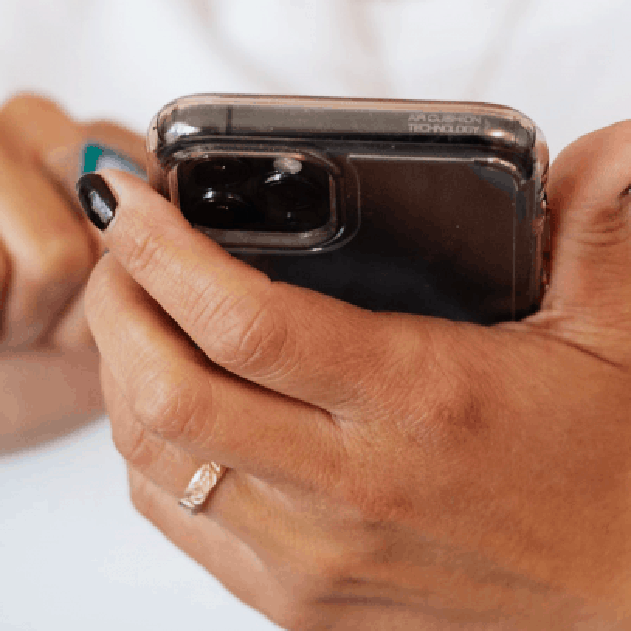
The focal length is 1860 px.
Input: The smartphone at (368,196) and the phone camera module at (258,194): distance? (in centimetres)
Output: 2.2 cm
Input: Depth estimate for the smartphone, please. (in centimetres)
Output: 36.8 cm
